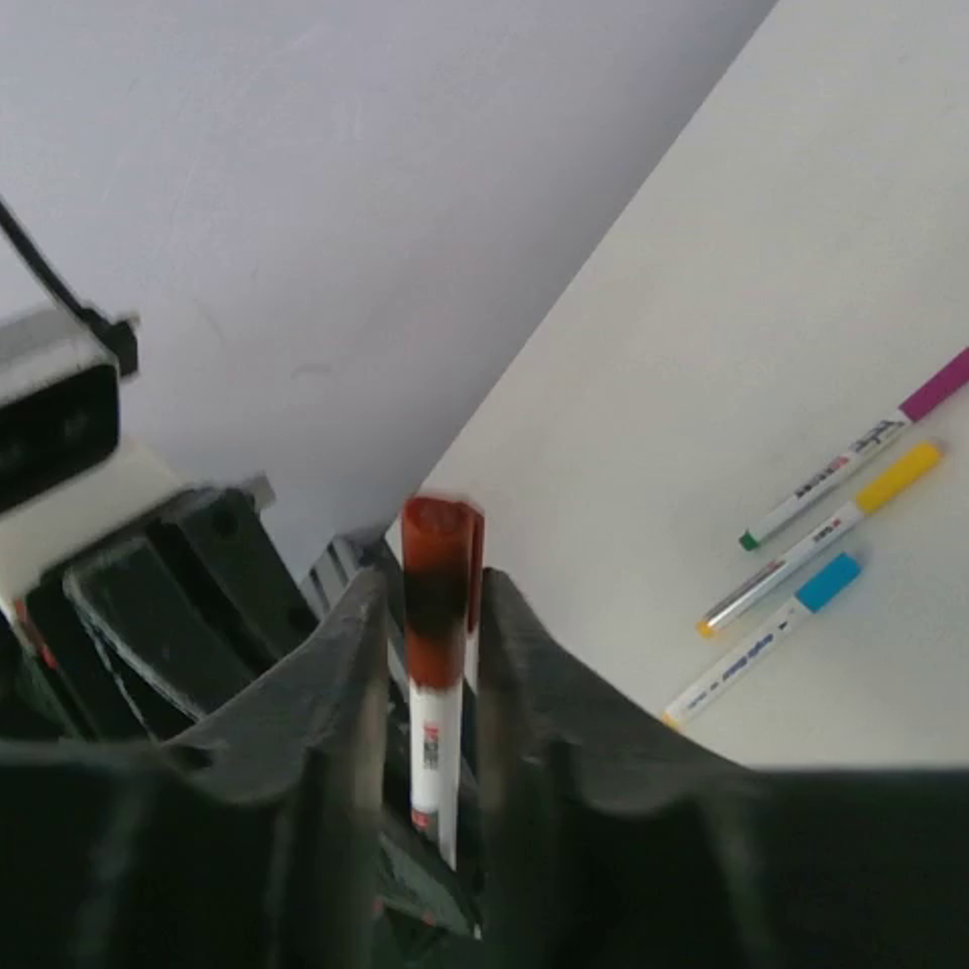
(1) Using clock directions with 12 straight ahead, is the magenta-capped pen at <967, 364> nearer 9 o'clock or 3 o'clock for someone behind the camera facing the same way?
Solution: 3 o'clock
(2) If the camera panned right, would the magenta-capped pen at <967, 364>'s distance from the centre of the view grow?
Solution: no
